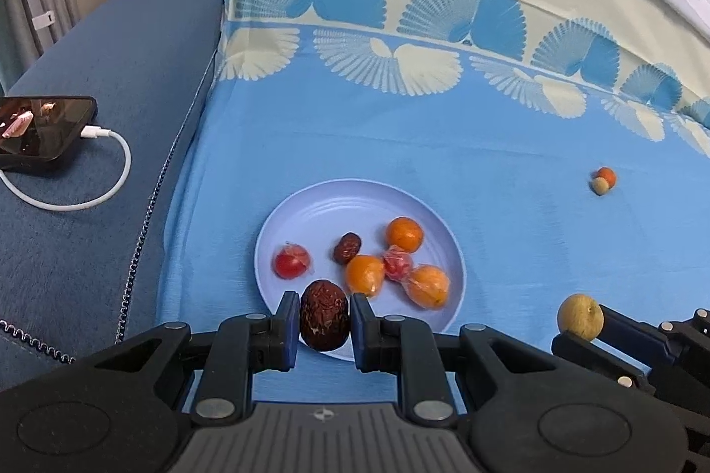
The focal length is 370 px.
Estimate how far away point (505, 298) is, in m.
0.346
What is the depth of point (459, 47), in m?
0.639
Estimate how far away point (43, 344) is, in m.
0.166
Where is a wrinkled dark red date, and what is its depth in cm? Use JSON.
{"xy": [350, 245], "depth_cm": 35.0}
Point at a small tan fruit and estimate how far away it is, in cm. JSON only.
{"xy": [580, 315], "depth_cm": 14.3}
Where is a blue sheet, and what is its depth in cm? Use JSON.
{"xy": [505, 169], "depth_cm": 47.2}
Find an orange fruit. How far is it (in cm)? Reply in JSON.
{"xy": [405, 232], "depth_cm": 35.6}
